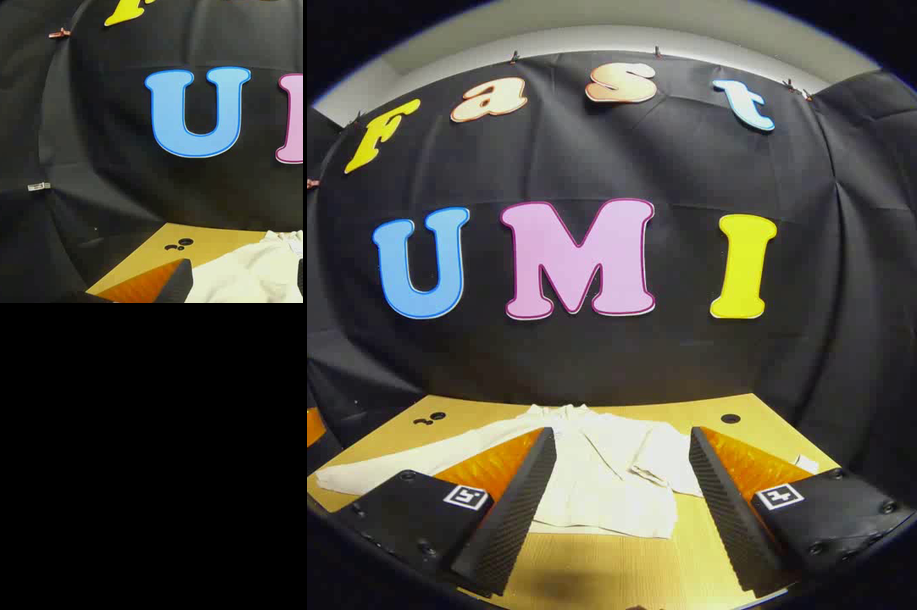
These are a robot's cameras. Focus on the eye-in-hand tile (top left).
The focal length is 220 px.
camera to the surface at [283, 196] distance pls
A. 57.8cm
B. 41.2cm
A

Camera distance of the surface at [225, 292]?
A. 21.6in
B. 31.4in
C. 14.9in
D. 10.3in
C

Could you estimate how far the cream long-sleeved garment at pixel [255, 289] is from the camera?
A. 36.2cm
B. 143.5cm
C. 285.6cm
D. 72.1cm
A

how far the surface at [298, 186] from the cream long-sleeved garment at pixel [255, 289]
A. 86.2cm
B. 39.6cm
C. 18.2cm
B

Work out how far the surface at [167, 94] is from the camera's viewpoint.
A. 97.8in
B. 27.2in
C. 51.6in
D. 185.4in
B

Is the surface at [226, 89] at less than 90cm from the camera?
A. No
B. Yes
B

